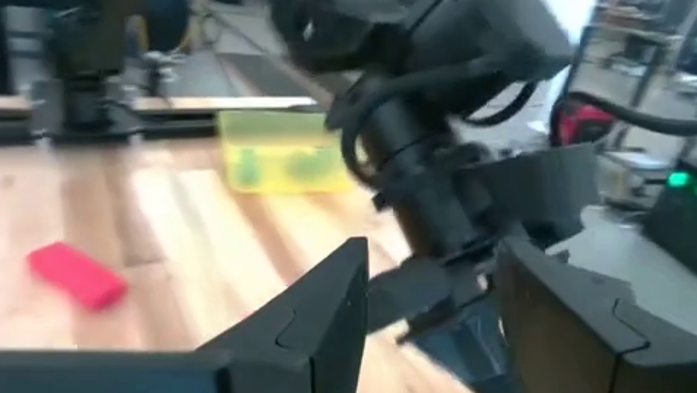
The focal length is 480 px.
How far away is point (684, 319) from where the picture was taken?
76.75 inches

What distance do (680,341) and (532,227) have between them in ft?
0.568

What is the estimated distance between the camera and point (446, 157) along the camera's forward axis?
0.243m

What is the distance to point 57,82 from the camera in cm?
63.5

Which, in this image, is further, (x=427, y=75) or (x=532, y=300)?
(x=427, y=75)

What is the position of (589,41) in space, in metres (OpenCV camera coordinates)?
(1.946, -1.249, 3.664)

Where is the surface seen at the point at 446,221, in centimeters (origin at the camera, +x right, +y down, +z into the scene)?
(4.8, 1.2, 23.3)

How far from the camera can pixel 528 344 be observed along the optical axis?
85 millimetres

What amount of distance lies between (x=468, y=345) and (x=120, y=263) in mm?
375

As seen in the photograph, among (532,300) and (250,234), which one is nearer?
(532,300)

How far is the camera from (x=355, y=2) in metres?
0.258

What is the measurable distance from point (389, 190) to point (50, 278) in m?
0.341

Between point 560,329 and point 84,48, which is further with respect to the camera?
point 84,48

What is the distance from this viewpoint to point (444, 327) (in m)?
0.215

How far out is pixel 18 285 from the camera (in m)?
0.437

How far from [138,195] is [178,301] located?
0.658 feet

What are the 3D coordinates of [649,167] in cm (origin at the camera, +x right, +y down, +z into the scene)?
(202.0, -19.4, 304.2)

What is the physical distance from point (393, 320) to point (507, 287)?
0.112 m

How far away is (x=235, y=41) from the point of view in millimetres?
4114

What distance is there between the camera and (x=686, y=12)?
2748 mm

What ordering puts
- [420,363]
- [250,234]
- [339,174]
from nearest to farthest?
[420,363], [250,234], [339,174]

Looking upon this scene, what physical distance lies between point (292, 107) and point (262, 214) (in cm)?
36.3

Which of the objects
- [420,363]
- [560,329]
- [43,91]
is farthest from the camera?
[43,91]
